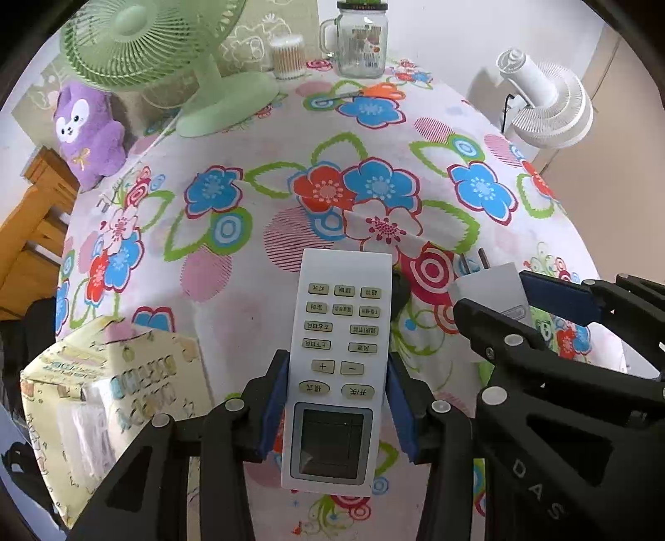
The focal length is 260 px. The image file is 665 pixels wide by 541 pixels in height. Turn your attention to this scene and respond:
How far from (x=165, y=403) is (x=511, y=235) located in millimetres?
310

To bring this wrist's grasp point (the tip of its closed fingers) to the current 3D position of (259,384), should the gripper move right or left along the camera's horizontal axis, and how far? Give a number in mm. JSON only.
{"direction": "left", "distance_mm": 29}

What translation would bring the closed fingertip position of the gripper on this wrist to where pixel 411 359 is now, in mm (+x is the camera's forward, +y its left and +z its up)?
(47, -57, -16)

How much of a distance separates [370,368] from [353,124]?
277 millimetres

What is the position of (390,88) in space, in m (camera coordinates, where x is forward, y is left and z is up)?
(0.289, -0.084, 0.304)

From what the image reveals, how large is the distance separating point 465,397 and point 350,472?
116mm

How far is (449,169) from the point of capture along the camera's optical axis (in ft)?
0.758

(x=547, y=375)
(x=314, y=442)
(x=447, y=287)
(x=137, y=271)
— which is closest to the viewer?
(x=547, y=375)

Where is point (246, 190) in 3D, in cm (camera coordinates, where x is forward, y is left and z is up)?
(23.3, 8.9, 10.1)

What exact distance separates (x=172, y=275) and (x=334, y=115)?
0.263m

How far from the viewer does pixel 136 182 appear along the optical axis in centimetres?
25.9

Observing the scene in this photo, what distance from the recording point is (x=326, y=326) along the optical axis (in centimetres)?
11.3

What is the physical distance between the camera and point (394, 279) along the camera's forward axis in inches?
7.62

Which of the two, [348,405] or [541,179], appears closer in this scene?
[348,405]

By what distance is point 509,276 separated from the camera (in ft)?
0.368

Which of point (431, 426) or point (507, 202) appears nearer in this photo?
point (431, 426)

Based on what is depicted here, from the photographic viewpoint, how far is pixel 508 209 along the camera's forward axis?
214 millimetres

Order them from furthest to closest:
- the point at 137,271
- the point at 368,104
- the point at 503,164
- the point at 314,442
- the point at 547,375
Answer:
the point at 368,104 > the point at 503,164 > the point at 137,271 > the point at 314,442 > the point at 547,375

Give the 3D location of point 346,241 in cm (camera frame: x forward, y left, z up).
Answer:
(20.7, -1.0, 4.0)

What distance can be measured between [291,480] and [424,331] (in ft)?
0.452

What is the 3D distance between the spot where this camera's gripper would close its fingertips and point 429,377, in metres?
0.086

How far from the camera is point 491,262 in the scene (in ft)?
0.647

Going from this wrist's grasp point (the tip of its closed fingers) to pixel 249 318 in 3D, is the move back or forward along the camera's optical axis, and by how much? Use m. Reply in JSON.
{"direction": "forward", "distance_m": 0.062}

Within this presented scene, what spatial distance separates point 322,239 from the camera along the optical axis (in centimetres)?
21.0

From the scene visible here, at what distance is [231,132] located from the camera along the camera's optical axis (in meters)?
0.269

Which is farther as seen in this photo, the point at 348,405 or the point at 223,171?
the point at 223,171

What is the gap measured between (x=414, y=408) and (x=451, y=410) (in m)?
0.013
